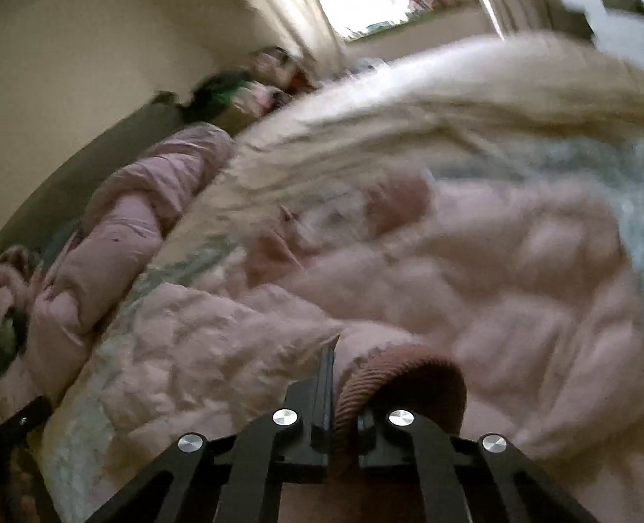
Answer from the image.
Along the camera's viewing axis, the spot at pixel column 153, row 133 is 157 centimeters out.
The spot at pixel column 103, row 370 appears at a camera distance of 52 centimeters.
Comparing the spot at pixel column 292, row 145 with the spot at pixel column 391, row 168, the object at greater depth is the spot at pixel column 292, row 145.
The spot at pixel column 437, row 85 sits 64 centimeters from the camera.
